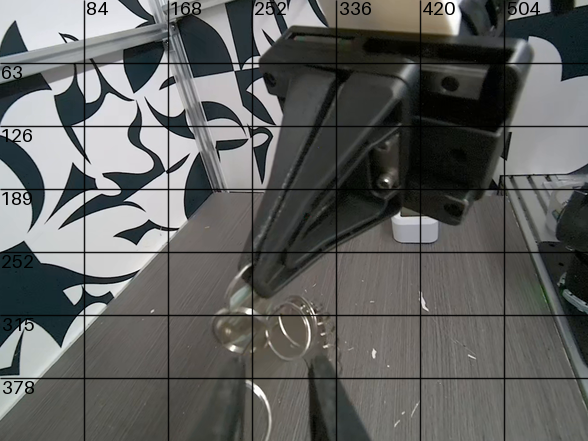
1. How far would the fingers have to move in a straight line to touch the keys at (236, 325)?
0.9 in
